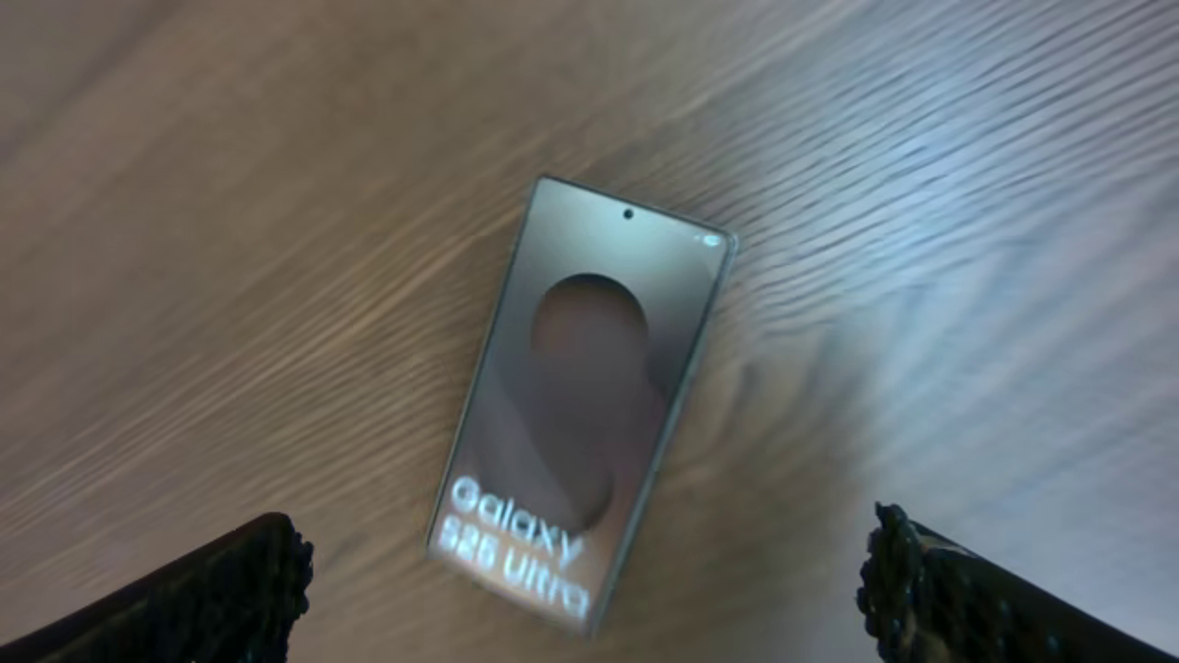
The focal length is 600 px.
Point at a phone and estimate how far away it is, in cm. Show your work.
Position in the image: (619, 266)
Opposite edges: (502, 594), (639, 207)
Apparent size = √((639 − 502)² + (594 − 207)²) = 411 px
Actual size ≈ 16.2 cm
Depth = focal length × actual size / apparent size = 600 × 16.2 / 411 = 23.6 cm
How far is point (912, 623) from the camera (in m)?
0.084
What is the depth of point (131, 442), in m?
0.307
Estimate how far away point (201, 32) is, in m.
0.272
